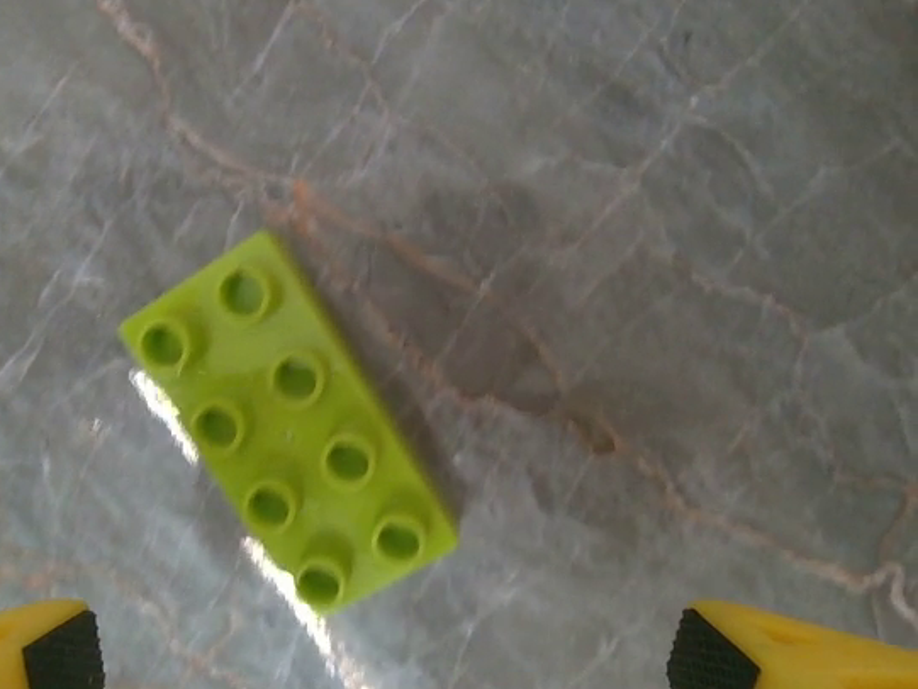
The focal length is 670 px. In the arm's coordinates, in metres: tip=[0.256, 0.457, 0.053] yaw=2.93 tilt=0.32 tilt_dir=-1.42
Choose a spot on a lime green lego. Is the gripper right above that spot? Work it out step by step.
Lime green lego: at (294, 433)
Where the gripper would land: (398, 568)
Offset right in the picture ≈ -0.018 m
Offset up in the picture ≈ 0.024 m
Picture right, in the arm's axes = (cos(yaw), sin(yaw)) = (cos(2.93), sin(2.93)) = (-0.978, 0.210)
Picture up, in the arm's axes = (-sin(yaw), cos(yaw)) = (-0.210, -0.978)
Move = offset right * picture right + offset up * picture up = -0.018 * (-0.978, 0.210) + 0.024 * (-0.210, -0.978) = (0.013, -0.027) m
Goal = tip + move = (0.256, 0.457) + (0.013, -0.027) = (0.269, 0.430) m
Length of the move = sqrt(0.013^2 + (-0.027)^2) = 0.030 m
Lined up (within 0.02 m)? 0.030 >= 0.02, so no
